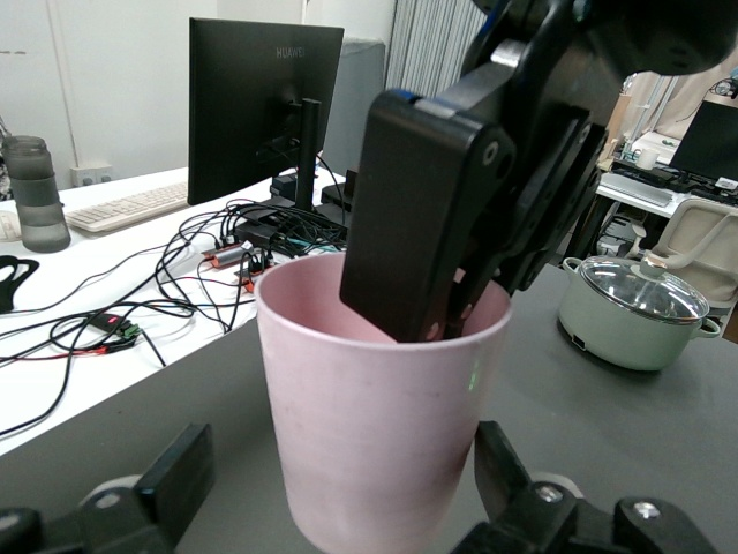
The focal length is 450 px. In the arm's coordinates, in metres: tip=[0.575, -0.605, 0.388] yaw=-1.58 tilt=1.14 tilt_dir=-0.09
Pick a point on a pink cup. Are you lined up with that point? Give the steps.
Pink cup: at (375, 414)
Spot straight below the gripper: below the picture
Offset right in the picture ≈ 0.003 m
Offset up in the picture ≈ -0.025 m (measured in the arm's xy plane; from this camera angle, the point appears above the landing spot)
Picture right, in the arm's axes = (cos(yaw), sin(yaw)) = (cos(-1.58), sin(-1.58)) = (-0.009, -1.000)
Picture up, in the arm's axes = (-sin(yaw), cos(yaw)) = (1.000, -0.009)
Move = offset right × picture right + offset up × picture up = 0.003 × (-0.009, -1.000) + (-0.025) × (1.000, -0.009) = (-0.025, -0.003) m
New position = tip + move = (0.575, -0.605) + (-0.025, -0.003) = (0.550, -0.608) m
Distance to move = √((-0.025)² + (-0.003)²) = 0.025 m
Lined up (within 0.02 m)? 0.025 ≥ 0.02, so no
